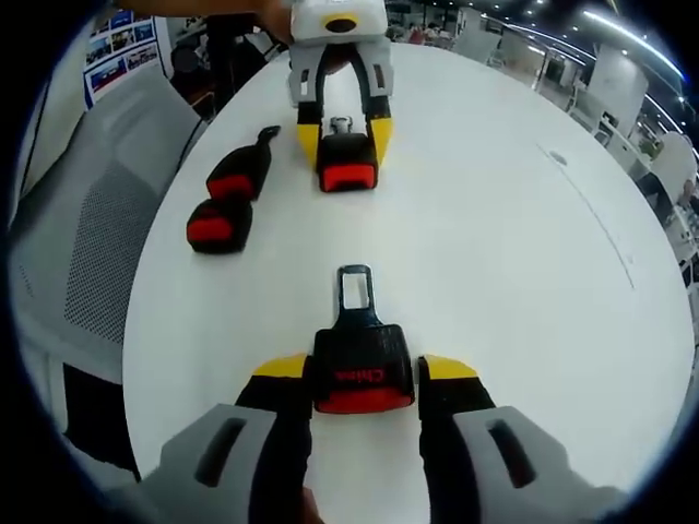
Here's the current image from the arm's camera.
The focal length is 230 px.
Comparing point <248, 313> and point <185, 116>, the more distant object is point <185, 116>.
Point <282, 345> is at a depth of 0.131 meters.
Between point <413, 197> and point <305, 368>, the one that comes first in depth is point <305, 368>.
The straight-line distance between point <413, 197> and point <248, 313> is 0.166 meters.
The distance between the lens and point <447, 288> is 0.152 meters.
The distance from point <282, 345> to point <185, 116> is 0.452 meters.
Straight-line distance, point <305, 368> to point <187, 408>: 0.107 meters.
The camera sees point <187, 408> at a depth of 0.101 meters.
